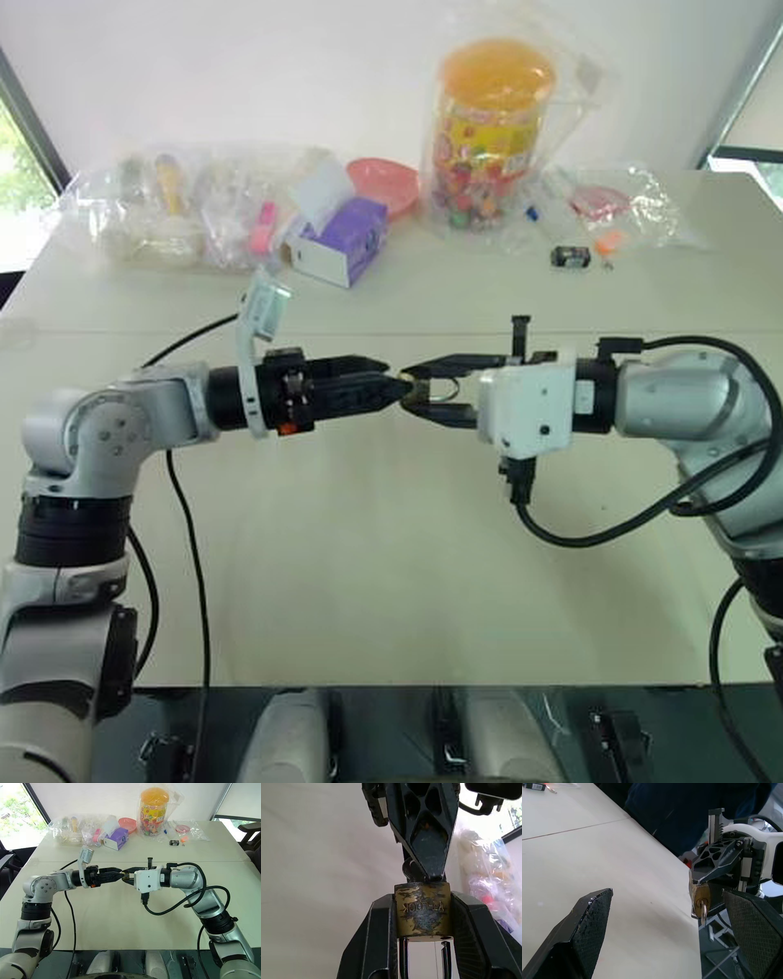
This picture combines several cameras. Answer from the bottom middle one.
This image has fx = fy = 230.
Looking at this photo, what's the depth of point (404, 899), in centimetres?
9.5 centimetres.
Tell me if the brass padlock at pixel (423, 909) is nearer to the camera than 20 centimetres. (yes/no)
Yes.
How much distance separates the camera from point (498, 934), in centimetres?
6.4 centimetres.
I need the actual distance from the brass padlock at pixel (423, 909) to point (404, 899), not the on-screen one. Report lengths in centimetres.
0.9 centimetres.
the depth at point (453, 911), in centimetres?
9.1 centimetres.
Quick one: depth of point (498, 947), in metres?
0.061 metres.
